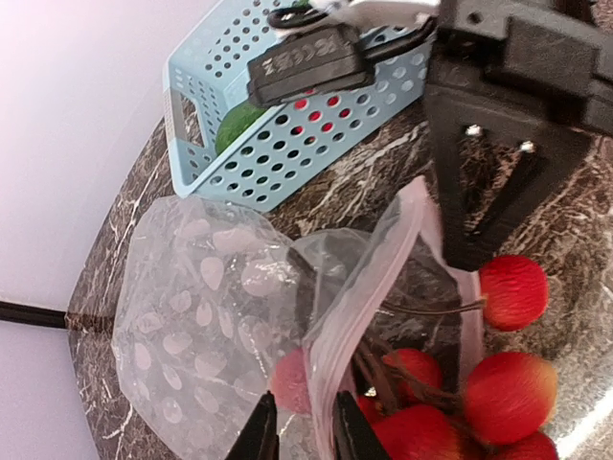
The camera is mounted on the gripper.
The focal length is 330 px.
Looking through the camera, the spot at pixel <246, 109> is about 22 cm away.
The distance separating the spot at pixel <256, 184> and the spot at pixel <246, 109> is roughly 5 cm.
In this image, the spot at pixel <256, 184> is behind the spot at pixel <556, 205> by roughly 8 cm.
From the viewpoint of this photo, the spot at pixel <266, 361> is 23 cm away.
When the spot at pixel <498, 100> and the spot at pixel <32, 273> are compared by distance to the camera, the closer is the spot at pixel <498, 100>.
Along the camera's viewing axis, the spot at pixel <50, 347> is 53 cm out.
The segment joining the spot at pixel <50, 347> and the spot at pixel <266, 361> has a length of 60 cm.
